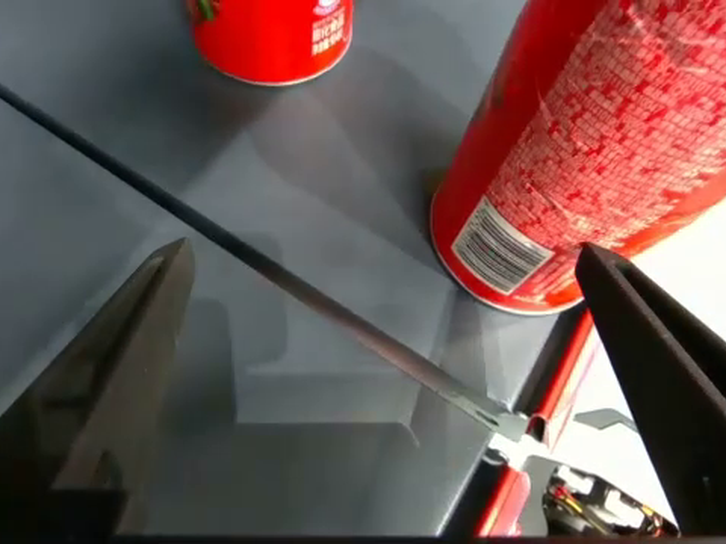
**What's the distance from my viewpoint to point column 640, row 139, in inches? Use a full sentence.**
The camera is separated from point column 640, row 139 by 3.7 in.

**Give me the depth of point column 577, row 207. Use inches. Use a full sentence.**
Point column 577, row 207 has a depth from the camera of 4.5 in.

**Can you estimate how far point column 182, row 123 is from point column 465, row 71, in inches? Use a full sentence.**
The Euclidean distance from point column 465, row 71 to point column 182, row 123 measures 4.6 in.

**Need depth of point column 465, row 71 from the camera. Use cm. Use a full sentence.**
The range from the camera to point column 465, row 71 is 21.5 cm.

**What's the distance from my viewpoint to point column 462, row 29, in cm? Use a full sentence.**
Point column 462, row 29 is at a depth of 22.5 cm.

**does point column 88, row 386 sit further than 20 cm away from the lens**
no

